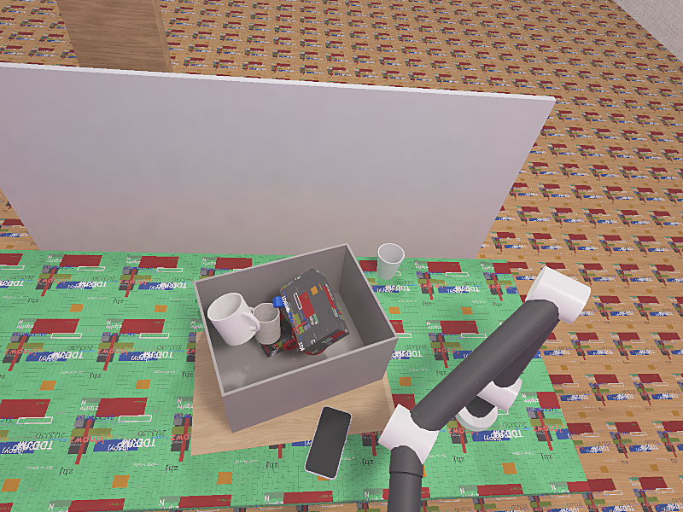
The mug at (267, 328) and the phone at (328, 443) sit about 0.306m from each other.
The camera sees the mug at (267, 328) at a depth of 1.104m.
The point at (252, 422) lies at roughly 1.072m from the camera.
